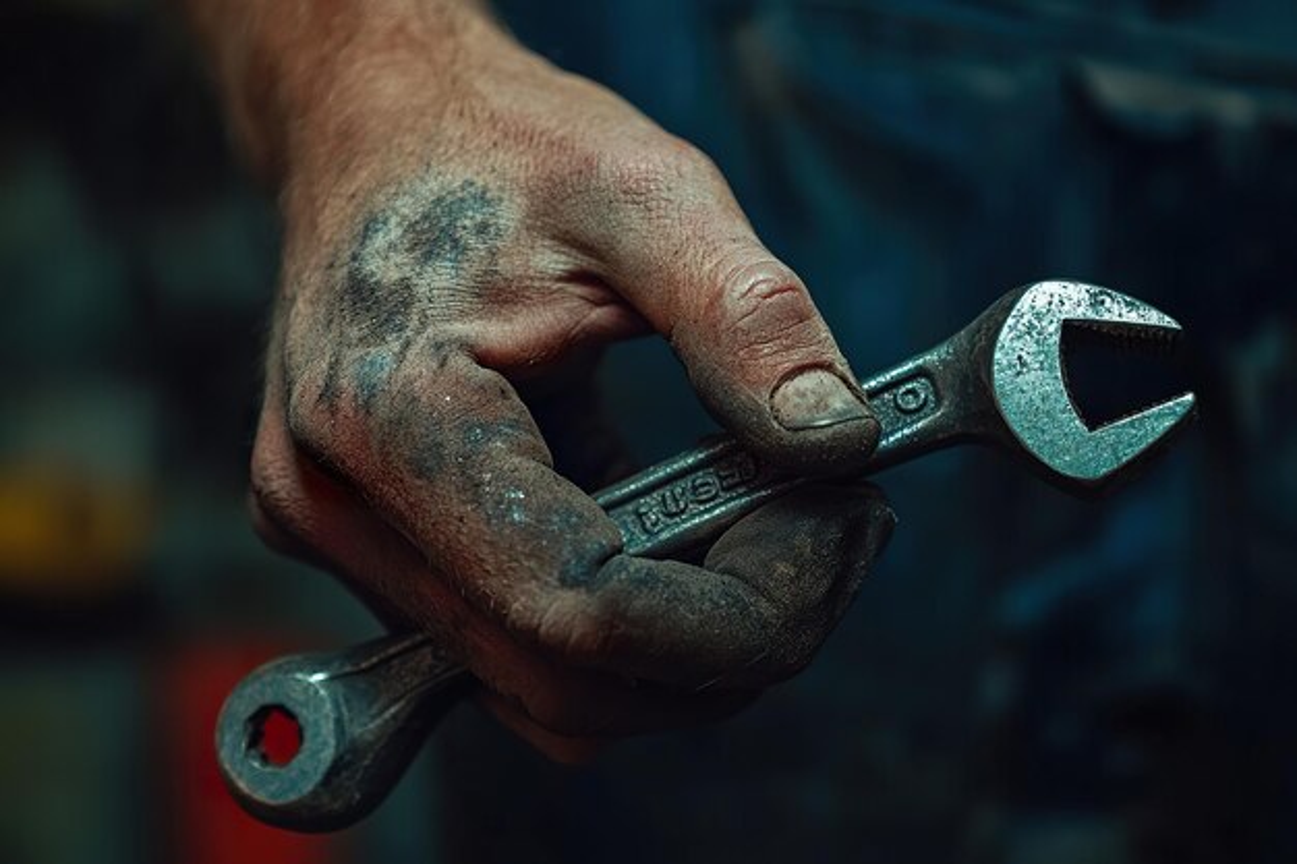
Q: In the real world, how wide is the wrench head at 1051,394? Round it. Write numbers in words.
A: Four centimetres
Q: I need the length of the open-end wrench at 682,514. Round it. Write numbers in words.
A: Nineteen centimetres
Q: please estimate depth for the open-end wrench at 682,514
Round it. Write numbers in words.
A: Forty-four centimetres
